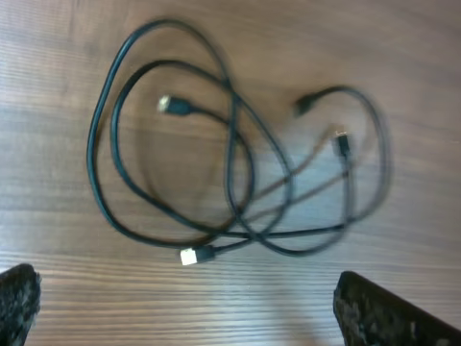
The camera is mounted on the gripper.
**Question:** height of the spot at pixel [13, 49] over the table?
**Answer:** 0.000 meters

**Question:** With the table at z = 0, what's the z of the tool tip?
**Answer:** 0.188 meters

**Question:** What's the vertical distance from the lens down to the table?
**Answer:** 0.271 meters

